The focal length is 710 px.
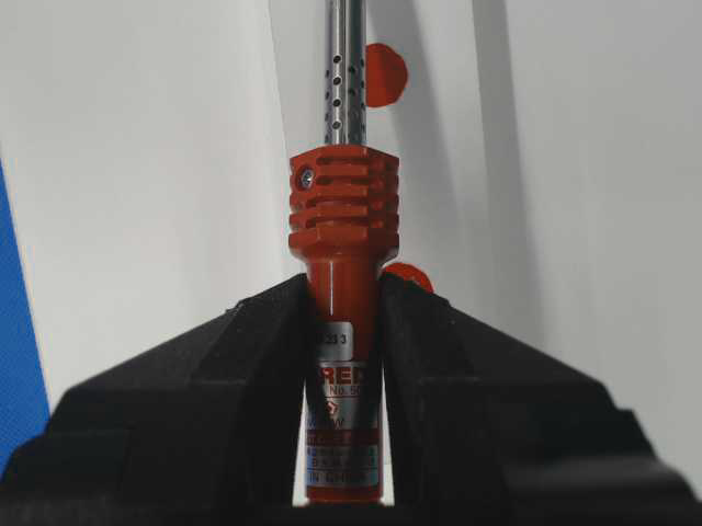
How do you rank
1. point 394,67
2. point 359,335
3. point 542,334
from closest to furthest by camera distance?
point 359,335, point 394,67, point 542,334

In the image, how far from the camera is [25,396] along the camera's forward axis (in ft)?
0.755

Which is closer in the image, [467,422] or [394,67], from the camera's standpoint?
[467,422]

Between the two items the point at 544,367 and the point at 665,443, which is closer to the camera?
the point at 544,367

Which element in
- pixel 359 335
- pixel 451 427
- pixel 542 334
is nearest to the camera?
pixel 451 427

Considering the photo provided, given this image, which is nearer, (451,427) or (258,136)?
(451,427)

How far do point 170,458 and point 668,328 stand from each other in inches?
7.66

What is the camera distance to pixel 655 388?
0.226 m

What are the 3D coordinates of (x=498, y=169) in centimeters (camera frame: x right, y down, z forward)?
(4.6, -3.2, 21.8)

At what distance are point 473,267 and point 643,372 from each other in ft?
0.229

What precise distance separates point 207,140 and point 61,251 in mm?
57

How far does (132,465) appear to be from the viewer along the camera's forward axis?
0.069 metres

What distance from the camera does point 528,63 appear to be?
8.48 inches

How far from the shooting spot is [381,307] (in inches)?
5.71

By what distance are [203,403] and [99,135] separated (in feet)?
0.524

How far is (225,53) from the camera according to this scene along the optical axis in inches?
8.40

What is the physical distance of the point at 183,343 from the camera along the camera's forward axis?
0.331ft

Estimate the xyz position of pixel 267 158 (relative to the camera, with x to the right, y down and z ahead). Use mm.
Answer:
(-24, -35, 217)

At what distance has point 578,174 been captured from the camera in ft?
0.718

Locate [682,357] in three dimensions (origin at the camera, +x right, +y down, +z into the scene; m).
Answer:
(0.106, 0.027, 0.225)

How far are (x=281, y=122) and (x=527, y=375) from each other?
149mm

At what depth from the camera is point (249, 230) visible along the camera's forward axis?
21.9 centimetres

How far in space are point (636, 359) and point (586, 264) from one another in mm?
35
